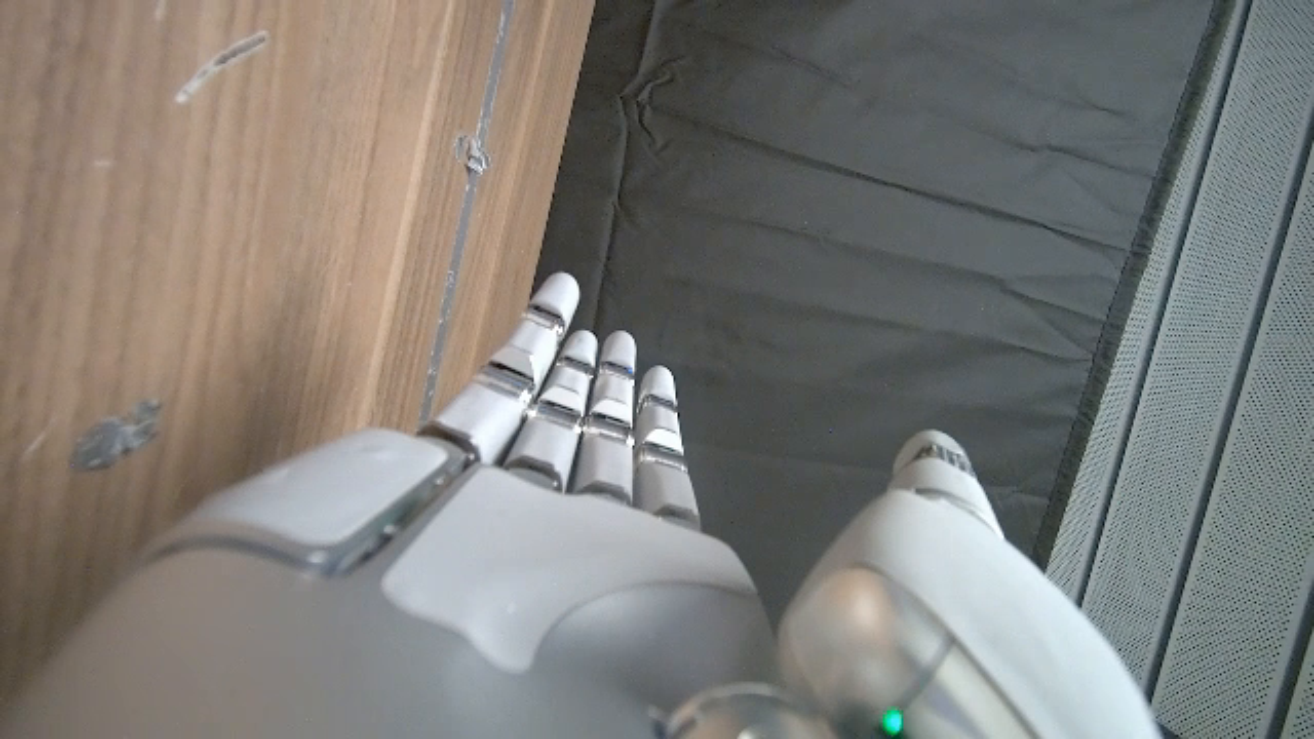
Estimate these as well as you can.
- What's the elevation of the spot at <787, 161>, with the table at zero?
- approximately 29.0 cm
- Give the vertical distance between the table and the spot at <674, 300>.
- approximately 18.5 cm
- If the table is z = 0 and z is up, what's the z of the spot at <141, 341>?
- approximately 0.0 cm
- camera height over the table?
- approximately 13.3 cm
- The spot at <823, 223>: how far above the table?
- approximately 36.0 cm
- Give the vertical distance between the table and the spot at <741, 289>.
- approximately 27.1 cm
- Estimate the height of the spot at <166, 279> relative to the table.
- approximately 0.0 cm
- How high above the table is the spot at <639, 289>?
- approximately 13.5 cm
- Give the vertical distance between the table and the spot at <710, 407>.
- approximately 27.0 cm
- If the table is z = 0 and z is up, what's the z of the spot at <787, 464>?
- approximately 40.1 cm
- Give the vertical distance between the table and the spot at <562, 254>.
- approximately 2.7 cm
